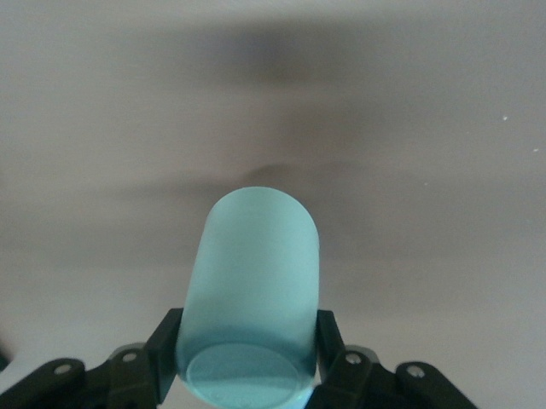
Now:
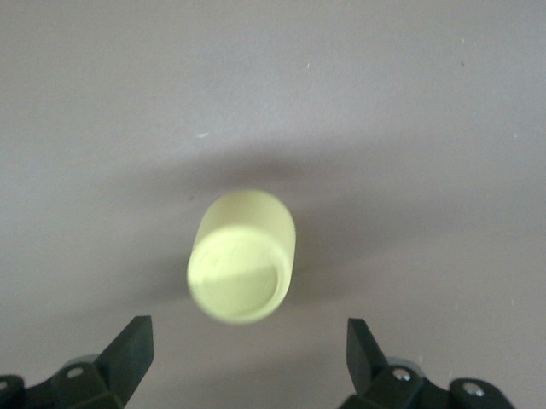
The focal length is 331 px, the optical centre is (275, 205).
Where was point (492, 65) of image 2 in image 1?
out of view
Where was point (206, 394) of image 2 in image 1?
[195, 117]
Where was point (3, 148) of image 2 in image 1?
out of view
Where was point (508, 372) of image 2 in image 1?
out of view
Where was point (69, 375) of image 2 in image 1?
on the gripper
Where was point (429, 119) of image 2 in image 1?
out of view
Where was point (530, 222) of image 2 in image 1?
out of view
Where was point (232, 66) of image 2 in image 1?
out of view
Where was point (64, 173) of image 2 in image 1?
out of view
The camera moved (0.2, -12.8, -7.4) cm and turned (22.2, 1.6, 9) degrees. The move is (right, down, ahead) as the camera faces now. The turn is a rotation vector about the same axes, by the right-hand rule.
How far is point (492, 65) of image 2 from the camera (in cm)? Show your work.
Match in image 1: out of view, so can't triangulate
Estimated depth ≈ 24.5 cm
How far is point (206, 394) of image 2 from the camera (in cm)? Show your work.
Match in image 1: (195, 117)
Lens distortion: small
With the camera's turn undone = (195, 117) rotated by (-22.2, -1.6, -9) degrees = (184, 261)
Disparity in y = 261 - 394 = -133 px
Pixels from centre = 261 - 205 = 56 px
Depth = (focal length · move down - pixels from centre · move ahead) / disparity = (331 · (-12.8) - 56 · (-7.4)) / (-133) = (-4236.8 - (-414.4)) / (-133) = -3822.4 / (-133) = 28.7 cm
